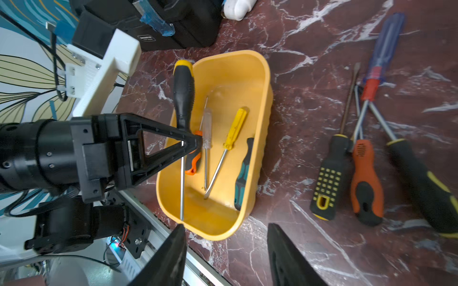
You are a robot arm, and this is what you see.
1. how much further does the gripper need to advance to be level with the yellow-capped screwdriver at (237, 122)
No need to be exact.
Approx. 19 centimeters.
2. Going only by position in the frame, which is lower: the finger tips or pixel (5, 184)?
The finger tips.
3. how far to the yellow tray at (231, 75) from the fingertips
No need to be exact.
Approx. 25 centimeters.
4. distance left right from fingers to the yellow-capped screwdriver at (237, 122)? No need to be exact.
Right: 2 centimeters.
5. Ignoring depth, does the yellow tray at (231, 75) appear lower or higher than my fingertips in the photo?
Higher.
